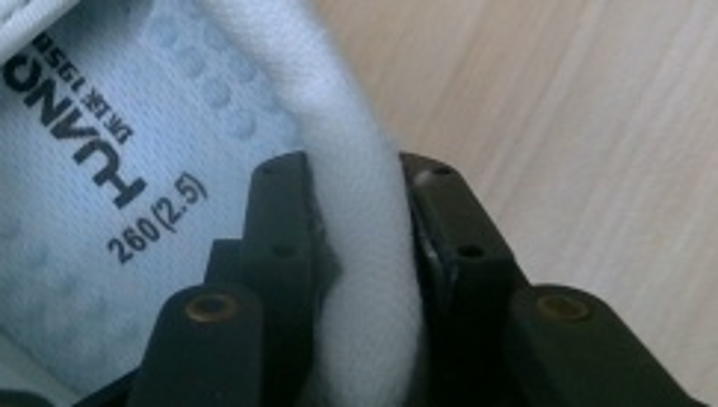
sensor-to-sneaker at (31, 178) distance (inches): 4.8
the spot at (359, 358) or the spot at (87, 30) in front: spot at (359, 358)
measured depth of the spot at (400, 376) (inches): 3.0
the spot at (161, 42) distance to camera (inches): 4.7
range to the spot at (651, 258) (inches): 6.9
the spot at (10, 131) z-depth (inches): 4.7
